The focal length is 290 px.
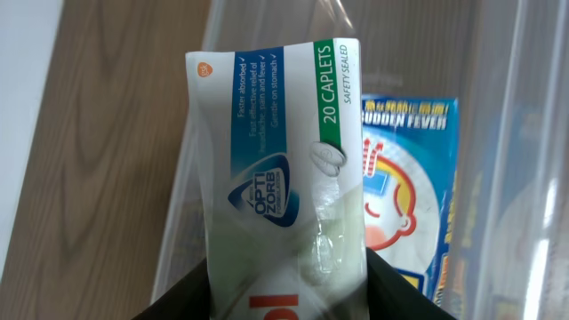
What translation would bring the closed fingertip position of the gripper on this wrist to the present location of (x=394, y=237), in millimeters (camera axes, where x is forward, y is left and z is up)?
(56, -58, -7)

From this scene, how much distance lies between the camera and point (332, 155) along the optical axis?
0.240 feet

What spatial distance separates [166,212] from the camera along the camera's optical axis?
0.254m

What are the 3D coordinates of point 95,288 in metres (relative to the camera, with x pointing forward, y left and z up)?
(0.274, 0.183, -0.123)

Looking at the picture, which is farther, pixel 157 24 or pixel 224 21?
pixel 157 24

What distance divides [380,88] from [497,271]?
0.430 feet

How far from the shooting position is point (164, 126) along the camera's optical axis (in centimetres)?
26.7

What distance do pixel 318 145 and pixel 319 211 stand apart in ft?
0.054

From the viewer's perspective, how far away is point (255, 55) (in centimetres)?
7.9

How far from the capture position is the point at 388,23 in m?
0.203

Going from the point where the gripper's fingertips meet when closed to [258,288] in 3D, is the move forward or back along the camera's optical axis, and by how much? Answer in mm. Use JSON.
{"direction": "back", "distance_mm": 23}

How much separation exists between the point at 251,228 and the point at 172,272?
0.680 ft

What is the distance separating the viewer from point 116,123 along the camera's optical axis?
0.953 feet

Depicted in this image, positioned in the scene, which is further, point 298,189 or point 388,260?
point 388,260

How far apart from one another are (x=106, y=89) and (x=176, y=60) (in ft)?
0.304

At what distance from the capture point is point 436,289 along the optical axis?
14.6 cm

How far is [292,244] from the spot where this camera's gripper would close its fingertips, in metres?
0.027

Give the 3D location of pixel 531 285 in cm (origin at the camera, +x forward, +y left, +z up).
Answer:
(15.7, -13.4, -6.9)

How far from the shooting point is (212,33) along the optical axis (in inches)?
10.27

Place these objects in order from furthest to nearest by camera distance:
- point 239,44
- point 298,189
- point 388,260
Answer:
point 239,44
point 388,260
point 298,189

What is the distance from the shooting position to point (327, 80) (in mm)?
74

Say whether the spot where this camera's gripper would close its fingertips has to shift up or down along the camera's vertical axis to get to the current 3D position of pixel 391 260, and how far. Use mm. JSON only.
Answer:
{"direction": "down", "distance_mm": 18}

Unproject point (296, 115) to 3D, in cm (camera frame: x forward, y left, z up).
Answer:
(7.3, -0.3, 1.2)

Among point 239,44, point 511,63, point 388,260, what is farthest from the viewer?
point 239,44

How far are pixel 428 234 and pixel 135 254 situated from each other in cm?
24.4

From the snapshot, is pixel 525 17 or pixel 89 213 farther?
pixel 89 213

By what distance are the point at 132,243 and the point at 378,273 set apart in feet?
0.844
